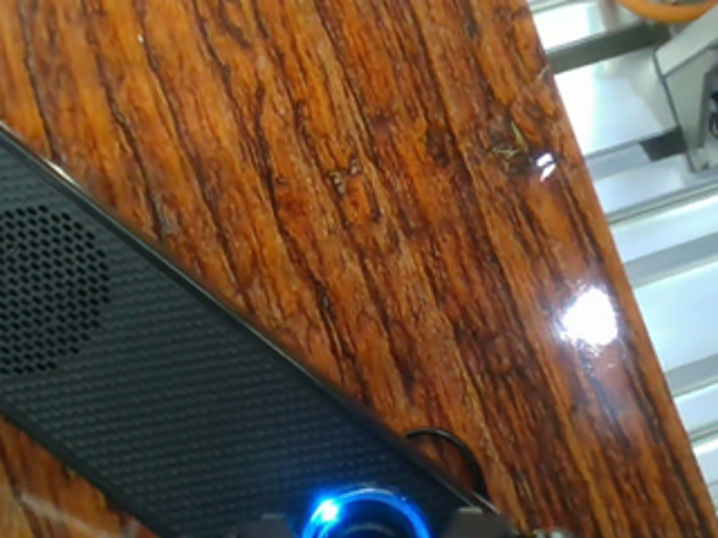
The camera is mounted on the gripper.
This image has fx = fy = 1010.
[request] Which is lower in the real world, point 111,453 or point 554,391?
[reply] Point 554,391.
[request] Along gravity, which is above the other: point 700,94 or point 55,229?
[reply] Point 55,229.
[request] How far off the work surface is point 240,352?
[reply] 6.5 cm.
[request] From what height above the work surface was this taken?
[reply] 33.6 cm.
